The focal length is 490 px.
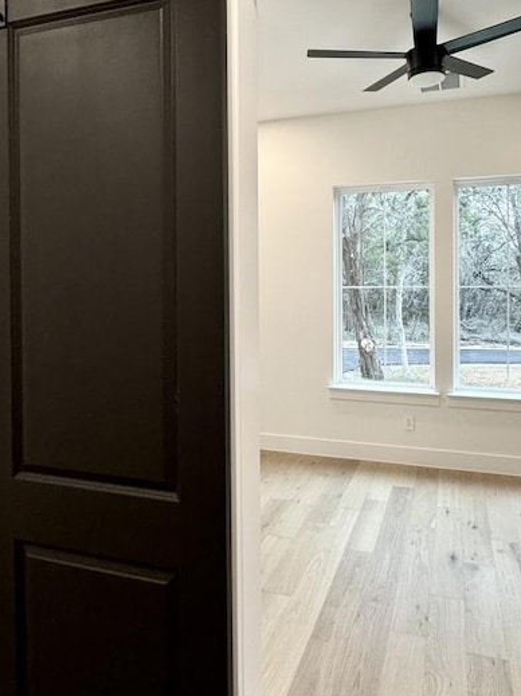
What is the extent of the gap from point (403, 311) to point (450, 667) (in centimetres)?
269

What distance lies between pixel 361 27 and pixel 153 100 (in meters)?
2.00

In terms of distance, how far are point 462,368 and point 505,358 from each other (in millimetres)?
353

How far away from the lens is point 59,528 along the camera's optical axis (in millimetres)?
1459

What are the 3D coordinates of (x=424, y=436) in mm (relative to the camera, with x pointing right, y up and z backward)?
(1369, -701, -4009)

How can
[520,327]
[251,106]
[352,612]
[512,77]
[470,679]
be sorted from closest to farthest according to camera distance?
[251,106] → [470,679] → [352,612] → [512,77] → [520,327]

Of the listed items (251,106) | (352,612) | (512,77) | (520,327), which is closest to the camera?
(251,106)

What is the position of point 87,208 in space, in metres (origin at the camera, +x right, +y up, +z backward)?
(-0.44, 0.37, -1.31)

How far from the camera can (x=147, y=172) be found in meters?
1.23

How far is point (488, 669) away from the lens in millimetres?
1965

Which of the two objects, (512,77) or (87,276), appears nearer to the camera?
(87,276)

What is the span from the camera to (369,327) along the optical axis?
4.28 m

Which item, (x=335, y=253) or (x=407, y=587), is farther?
(x=335, y=253)

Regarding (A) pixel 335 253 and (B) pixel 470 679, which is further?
(A) pixel 335 253

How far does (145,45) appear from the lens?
3.88ft

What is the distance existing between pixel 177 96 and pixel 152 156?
0.53 feet

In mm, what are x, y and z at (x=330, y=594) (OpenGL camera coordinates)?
(357, -1153, -2489)

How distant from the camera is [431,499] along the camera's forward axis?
346cm

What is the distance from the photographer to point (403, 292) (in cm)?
410

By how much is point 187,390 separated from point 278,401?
11.0 ft

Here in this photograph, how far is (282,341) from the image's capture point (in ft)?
14.7

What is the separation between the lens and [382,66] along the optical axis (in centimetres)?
298

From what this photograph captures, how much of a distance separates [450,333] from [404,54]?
2242 millimetres
